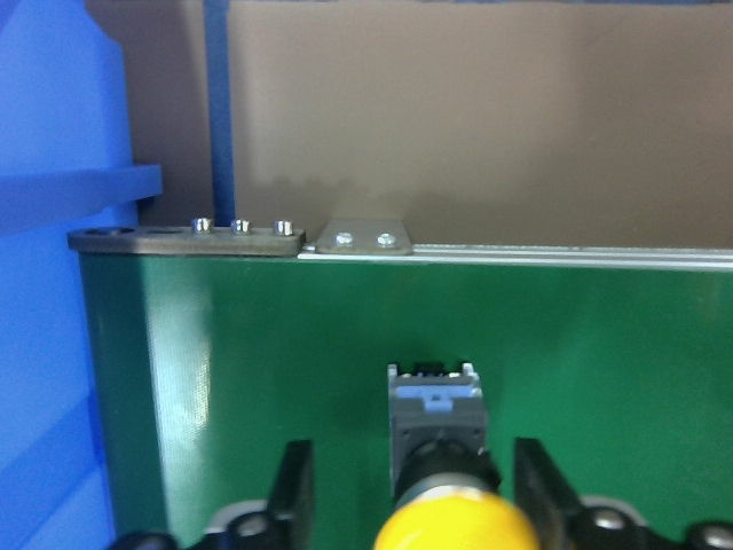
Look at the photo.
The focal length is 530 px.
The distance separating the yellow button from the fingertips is 45 mm.
